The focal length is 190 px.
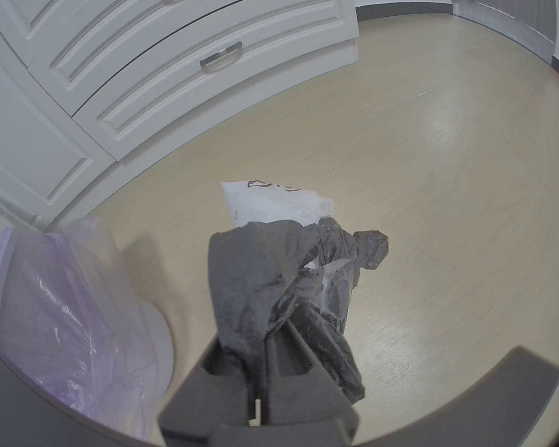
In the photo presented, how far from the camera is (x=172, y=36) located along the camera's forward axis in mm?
241

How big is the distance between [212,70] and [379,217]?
46.1 centimetres

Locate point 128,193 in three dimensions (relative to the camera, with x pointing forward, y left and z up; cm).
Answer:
(45.4, 44.9, 8.3)

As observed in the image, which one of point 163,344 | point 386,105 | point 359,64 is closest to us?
point 163,344

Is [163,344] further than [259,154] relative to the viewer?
No

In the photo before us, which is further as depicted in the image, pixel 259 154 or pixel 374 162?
pixel 259 154

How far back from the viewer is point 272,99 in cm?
45.9

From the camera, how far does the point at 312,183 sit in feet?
0.989

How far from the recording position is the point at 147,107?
34.0cm

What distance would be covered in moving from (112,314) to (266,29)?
578 millimetres

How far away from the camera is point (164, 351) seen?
0.679 feet

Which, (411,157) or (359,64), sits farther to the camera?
(359,64)

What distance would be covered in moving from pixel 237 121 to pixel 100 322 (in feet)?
1.641

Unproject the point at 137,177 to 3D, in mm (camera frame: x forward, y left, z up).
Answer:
(479, 439, 138)

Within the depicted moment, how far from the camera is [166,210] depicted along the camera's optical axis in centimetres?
36.8

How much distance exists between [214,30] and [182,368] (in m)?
0.628

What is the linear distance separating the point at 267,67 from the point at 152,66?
0.279m

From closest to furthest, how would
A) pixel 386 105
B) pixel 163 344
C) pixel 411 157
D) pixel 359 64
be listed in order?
pixel 163 344 < pixel 411 157 < pixel 386 105 < pixel 359 64

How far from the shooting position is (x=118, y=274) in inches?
6.88

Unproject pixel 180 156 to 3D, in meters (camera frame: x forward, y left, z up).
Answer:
(0.453, 0.269, 0.182)

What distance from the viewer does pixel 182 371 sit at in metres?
0.211

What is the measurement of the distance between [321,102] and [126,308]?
1.708 feet

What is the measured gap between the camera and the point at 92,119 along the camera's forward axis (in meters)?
0.283
